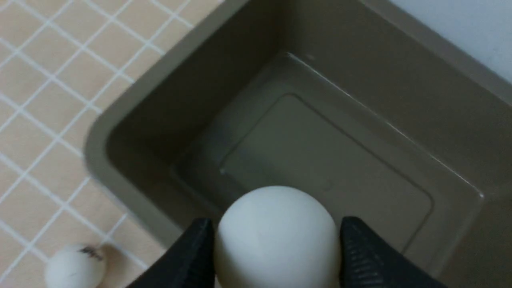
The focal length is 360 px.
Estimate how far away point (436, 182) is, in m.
0.329
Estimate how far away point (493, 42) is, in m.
0.259
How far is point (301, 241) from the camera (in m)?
0.097
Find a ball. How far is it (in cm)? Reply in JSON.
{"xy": [278, 249], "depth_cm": 9.5}
